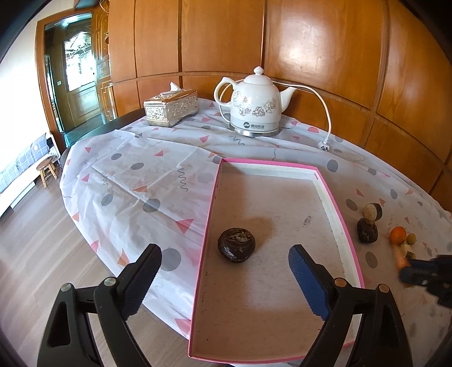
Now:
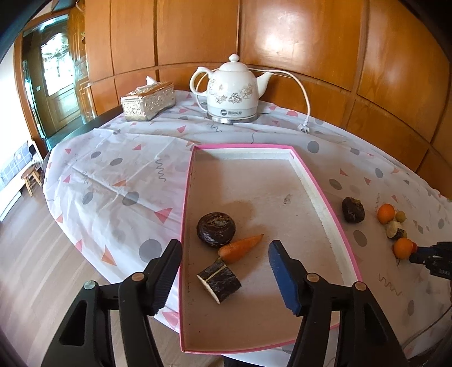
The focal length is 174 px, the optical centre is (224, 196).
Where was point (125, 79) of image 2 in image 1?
[148, 82]
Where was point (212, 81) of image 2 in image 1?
[237, 92]
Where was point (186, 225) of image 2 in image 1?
[208, 238]
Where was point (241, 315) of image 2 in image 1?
[253, 328]
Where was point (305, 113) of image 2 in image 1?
[326, 130]
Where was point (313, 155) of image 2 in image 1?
[332, 174]
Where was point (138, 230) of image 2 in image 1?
[157, 238]
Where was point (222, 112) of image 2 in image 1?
[245, 125]
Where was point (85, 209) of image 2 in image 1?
[104, 211]
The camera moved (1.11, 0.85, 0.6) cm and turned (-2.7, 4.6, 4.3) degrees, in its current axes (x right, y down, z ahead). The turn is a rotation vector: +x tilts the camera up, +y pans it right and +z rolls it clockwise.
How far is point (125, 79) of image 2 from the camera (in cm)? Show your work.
In image 1: (148, 82)
Lens distortion: too large to triangulate
Estimated depth: about 64.8 cm
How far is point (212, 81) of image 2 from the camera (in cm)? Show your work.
In image 1: (237, 92)
Lens distortion: too large to triangulate
Estimated depth: about 38.5 cm
